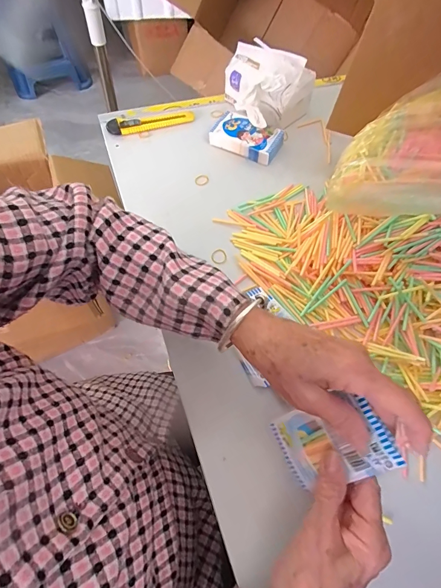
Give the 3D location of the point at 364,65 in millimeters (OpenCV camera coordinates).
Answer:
(199, -315, 471)

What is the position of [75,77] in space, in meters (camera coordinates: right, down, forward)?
(-0.744, -1.114, 1.758)

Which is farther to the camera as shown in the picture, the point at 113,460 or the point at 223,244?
the point at 223,244

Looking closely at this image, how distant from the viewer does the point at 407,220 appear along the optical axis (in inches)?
16.38

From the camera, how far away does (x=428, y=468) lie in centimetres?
33.4

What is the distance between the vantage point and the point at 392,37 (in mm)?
435

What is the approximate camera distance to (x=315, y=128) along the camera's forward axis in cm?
59.8

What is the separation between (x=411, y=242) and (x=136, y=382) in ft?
1.387

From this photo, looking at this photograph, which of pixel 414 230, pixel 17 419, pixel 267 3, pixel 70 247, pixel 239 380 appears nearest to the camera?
pixel 17 419

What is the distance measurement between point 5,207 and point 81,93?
1.716 m

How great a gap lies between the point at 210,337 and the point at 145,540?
176mm

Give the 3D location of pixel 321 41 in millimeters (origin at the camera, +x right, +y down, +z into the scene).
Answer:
(319, -802, 1083)

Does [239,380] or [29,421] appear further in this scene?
[239,380]

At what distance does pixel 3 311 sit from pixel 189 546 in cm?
30.9

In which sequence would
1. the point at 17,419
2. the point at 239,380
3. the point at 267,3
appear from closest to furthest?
the point at 17,419 < the point at 239,380 < the point at 267,3

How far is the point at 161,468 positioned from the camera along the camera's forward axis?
374 millimetres

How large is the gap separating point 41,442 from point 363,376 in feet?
0.708

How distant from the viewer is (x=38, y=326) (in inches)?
29.26

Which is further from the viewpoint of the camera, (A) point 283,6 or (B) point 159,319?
(A) point 283,6

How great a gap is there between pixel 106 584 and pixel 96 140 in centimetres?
169.0

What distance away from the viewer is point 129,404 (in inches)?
17.12

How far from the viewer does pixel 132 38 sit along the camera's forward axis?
159.9cm

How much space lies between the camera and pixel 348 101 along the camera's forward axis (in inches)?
20.31
